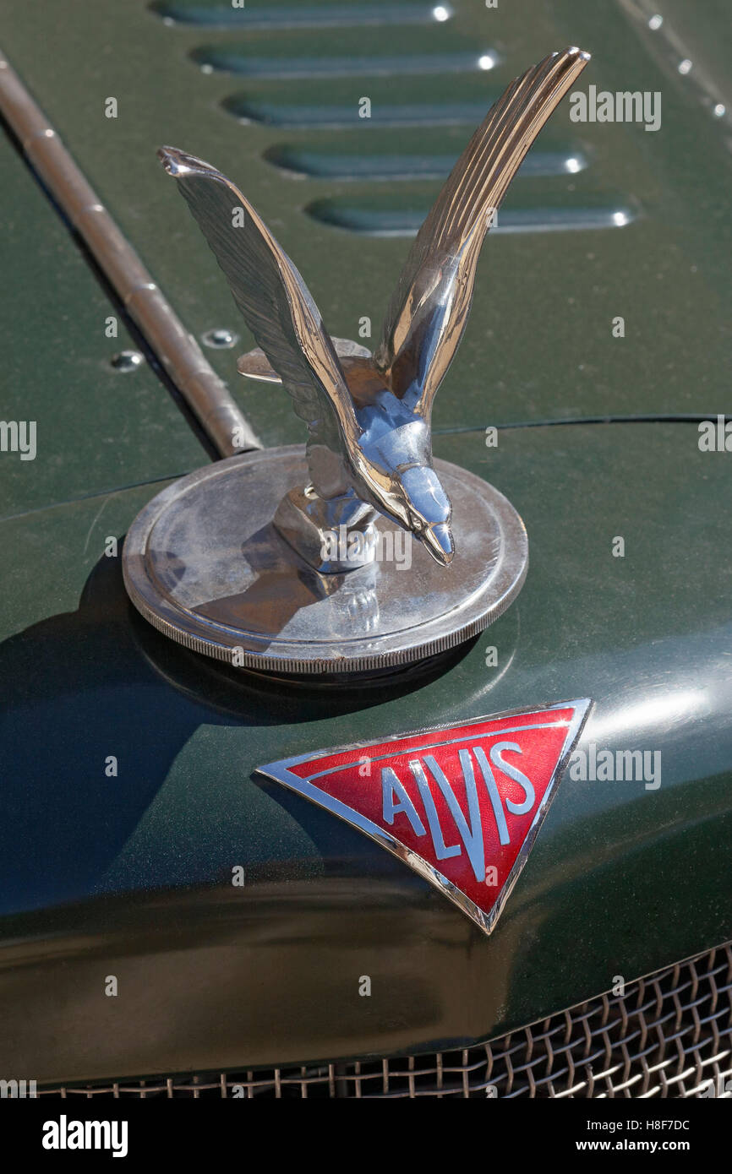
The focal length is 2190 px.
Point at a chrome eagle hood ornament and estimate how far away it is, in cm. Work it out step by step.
Position in the image: (354, 452)
Edges: (274, 668), (547, 57)
Span in pixels = √((547 − 274)² + (668 − 57)²) = 669 px
True span ≈ 14.7 cm
Depth = focal length × true span / span in pixels = 2190 × 14.7 / 669 = 48.1 cm
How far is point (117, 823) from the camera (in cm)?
46.3
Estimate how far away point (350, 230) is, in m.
0.648
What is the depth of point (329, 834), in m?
0.463
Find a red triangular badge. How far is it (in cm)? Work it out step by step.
Position in the image: (449, 797)
Edges: (264, 774), (554, 788)
Span in pixels = √((554 − 264)² + (788 − 774)²) = 290 px
True span ≈ 6.2 cm
Depth = focal length × true span / span in pixels = 2190 × 6.2 / 290 = 46.8 cm
